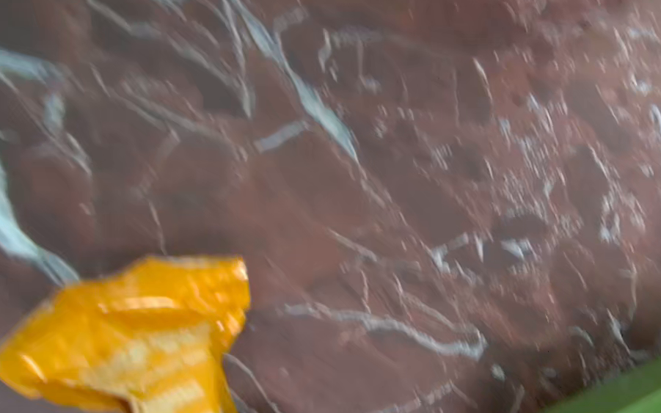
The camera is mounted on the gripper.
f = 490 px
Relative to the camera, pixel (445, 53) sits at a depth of 231 mm.
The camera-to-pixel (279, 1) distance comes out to 213 mm.
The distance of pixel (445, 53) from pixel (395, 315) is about 115 mm.
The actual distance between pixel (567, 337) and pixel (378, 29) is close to 165 mm.
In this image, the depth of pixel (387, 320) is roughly 207 mm.
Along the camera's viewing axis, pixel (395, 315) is 208 mm out.
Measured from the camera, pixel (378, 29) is 223 mm away.
